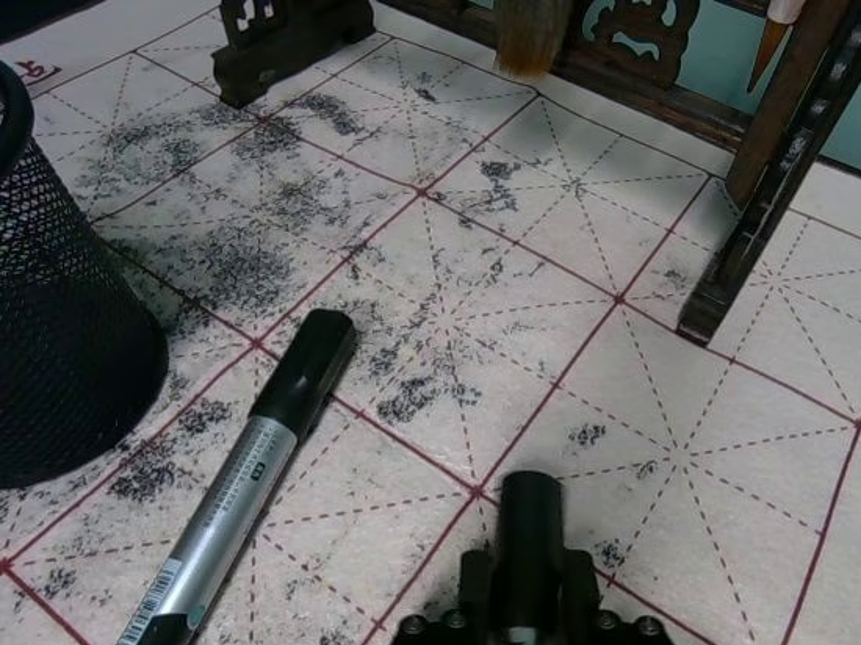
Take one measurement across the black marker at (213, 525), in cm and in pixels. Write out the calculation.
Real span ≈ 1.5 cm
Edge pixels: (195, 515), (242, 542)
Span in the image = √((242 − 195)² + (542 − 515)²) = 54 px
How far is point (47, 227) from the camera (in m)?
0.155
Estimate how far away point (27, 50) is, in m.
0.321
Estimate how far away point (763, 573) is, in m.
0.187
